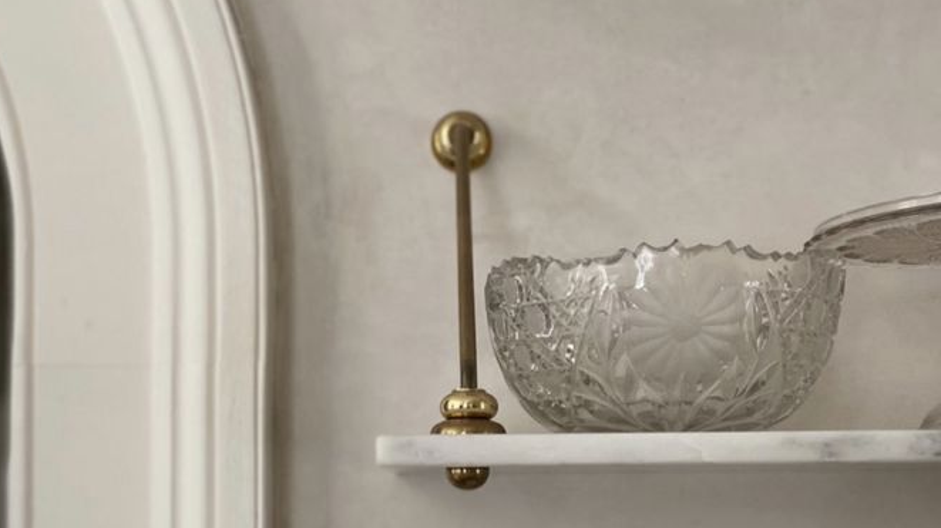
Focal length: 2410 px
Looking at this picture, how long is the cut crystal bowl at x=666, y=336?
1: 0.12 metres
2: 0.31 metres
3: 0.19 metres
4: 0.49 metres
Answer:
3
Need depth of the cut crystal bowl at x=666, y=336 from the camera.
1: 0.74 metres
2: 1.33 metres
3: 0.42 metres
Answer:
2
